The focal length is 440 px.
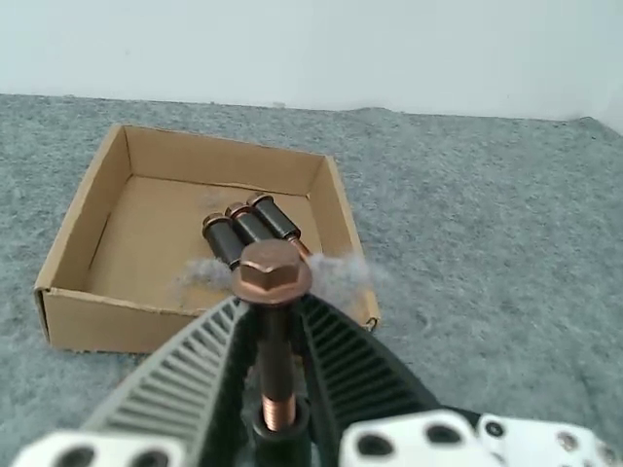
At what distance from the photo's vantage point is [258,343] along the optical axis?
4.47 inches

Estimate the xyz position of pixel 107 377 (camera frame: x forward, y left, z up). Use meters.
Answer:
(0.190, 0.088, -0.061)

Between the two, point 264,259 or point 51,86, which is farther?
point 51,86

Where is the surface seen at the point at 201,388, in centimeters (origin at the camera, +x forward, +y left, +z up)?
(8.6, 2.2, -3.0)

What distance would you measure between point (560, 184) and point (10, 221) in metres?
0.44

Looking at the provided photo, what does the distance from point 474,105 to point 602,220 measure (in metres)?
0.23

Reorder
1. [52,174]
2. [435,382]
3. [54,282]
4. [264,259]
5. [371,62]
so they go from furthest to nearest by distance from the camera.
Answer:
1. [371,62]
2. [52,174]
3. [435,382]
4. [54,282]
5. [264,259]

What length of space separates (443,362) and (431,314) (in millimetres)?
30

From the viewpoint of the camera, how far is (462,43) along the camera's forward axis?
0.48 m

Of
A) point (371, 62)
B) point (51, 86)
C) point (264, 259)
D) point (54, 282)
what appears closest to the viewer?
point (264, 259)

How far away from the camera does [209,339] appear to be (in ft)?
0.33

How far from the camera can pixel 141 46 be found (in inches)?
14.57

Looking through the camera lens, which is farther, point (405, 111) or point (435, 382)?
point (405, 111)

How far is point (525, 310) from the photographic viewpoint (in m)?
0.27

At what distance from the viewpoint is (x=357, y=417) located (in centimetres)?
7.9

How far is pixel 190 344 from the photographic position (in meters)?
0.10

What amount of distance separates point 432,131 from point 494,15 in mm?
151

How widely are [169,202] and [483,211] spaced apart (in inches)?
9.32

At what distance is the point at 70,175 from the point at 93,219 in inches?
3.20

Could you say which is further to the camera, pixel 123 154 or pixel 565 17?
pixel 565 17

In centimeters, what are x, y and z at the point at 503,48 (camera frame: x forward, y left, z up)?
(50.6, -21.9, 21.4)

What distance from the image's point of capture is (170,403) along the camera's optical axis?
0.272 feet

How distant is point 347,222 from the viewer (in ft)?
0.82
